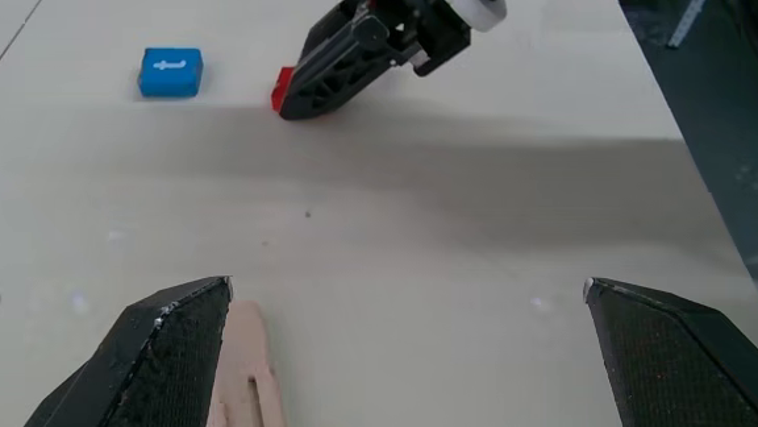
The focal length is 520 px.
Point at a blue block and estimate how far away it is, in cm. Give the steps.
Pixel: (170, 74)
Endpoints: (141, 72), (200, 73)
Apparent span = √((200 − 141)² + (73 − 72)²) = 59 px
Physical span ≈ 3.2 cm
Distance from the camera = focal length × physical span / apparent span = 520 × 3.2 / 59 = 28.2 cm
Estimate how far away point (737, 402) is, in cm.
6.2
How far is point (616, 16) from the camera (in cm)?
34.0
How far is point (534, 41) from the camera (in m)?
0.32
